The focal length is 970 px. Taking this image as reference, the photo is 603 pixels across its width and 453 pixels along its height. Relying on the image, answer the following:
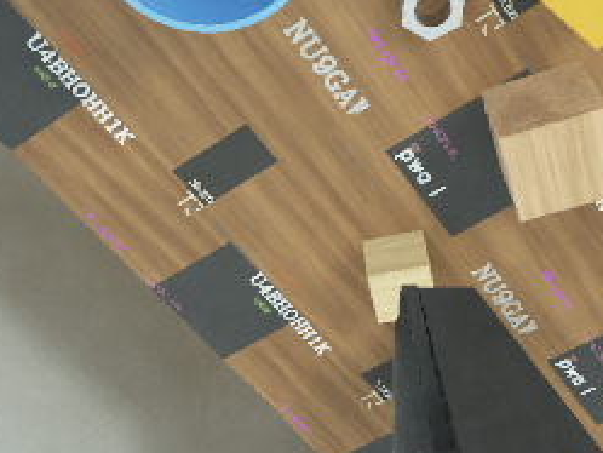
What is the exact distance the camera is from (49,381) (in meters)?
0.766

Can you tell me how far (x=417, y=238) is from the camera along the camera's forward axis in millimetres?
500

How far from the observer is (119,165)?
48.0cm

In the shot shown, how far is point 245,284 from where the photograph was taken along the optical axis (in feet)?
1.726

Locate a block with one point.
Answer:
[553,141]

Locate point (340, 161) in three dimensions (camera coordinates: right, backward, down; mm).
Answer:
(19, -481, -32)

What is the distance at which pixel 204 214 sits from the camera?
498 mm

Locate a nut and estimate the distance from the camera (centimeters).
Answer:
(439, 18), 43.0 centimeters

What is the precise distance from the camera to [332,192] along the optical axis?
0.492m

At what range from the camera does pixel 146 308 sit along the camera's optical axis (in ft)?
3.115

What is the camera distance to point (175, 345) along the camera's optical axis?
96.4 centimetres
